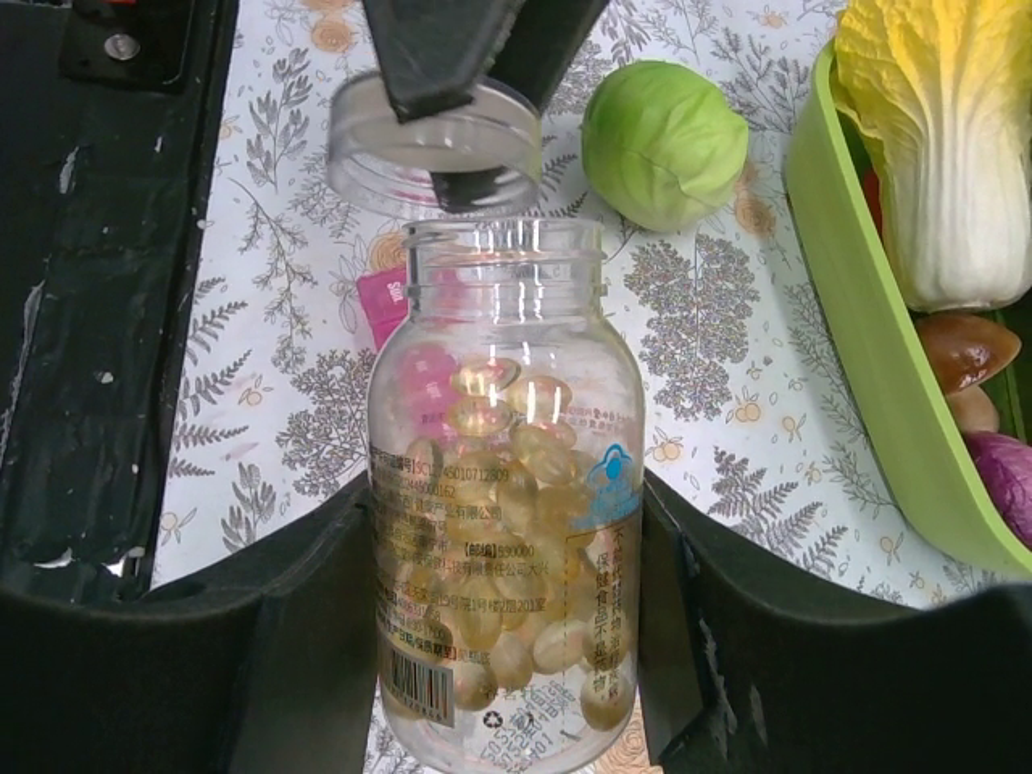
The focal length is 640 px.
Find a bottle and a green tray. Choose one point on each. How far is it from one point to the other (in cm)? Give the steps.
Bottle: at (507, 395), depth ≈ 9.8 cm
Green tray: at (929, 471), depth ≈ 32.7 cm
Gap across the image ≈ 22.1 cm
Depth gap = 32.7 − 9.8 = 22.9 cm
Distance = √(gap across the image² + depth gap²) = √(22.1² + 22.9²) = 31.8 cm
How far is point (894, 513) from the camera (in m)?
0.374
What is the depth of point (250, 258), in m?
0.360
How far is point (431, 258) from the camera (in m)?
0.102
